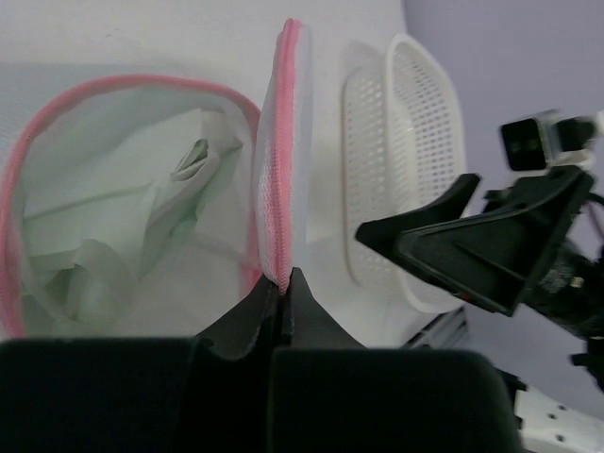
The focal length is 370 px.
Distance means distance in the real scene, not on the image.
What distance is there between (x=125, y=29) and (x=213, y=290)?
0.731ft

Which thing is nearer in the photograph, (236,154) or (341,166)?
(236,154)

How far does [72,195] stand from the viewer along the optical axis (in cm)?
24.2

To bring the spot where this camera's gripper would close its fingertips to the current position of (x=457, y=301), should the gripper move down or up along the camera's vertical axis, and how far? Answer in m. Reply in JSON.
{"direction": "down", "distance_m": 0.084}

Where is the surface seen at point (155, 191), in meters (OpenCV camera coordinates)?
(-0.104, -0.027, 0.264)

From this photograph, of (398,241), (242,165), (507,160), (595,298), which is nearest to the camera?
(398,241)

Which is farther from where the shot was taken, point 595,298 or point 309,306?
point 595,298

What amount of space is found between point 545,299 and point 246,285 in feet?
0.808

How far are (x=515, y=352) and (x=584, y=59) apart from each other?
516 mm

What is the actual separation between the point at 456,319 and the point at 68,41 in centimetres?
73.1

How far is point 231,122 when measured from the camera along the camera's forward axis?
1.138 ft

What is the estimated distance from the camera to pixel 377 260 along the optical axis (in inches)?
16.95

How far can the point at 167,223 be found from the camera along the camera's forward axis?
0.287 metres

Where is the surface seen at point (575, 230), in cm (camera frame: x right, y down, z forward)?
(45.2, 0.3, 60.2)

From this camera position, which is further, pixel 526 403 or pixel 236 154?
pixel 526 403

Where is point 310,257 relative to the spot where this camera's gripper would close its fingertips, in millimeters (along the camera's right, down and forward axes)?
(18, 15, 276)

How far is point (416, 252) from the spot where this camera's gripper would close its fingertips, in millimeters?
103

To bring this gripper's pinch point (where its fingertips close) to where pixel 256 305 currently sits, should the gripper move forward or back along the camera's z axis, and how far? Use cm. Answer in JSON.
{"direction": "back", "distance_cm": 4.9}

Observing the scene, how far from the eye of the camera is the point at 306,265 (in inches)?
16.47

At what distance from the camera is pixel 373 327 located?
507 millimetres

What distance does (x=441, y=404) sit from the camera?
30mm

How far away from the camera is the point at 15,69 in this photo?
0.232 metres

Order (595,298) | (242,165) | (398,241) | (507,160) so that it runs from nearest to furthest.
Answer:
(398,241)
(595,298)
(507,160)
(242,165)

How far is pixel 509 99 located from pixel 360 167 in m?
0.371

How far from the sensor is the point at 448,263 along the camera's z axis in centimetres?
22.4

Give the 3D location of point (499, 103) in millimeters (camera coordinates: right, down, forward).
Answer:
(351, -222, 645)

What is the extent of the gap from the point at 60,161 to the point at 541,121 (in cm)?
33.8
